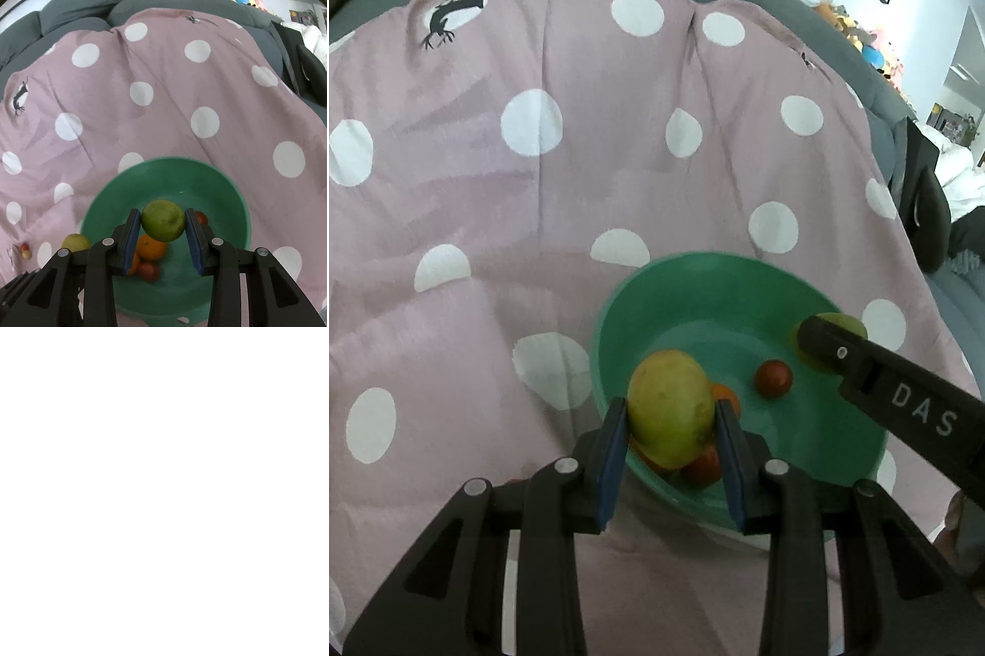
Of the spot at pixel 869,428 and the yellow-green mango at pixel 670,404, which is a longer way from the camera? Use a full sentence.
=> Looking at the spot at pixel 869,428 and the yellow-green mango at pixel 670,404, the one further back is the spot at pixel 869,428.
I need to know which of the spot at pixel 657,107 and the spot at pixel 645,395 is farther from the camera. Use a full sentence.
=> Comparing how far the spot at pixel 657,107 and the spot at pixel 645,395 are from the camera, the farther is the spot at pixel 657,107.
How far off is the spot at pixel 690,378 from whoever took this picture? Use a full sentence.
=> The camera is separated from the spot at pixel 690,378 by 4.3 inches.
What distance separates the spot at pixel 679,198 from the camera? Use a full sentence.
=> From where the picture was taken, the spot at pixel 679,198 is about 14.4 inches away.
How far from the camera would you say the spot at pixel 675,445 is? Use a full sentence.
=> The camera sees the spot at pixel 675,445 at a depth of 4.1 inches.
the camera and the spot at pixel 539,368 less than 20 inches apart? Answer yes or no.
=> Yes
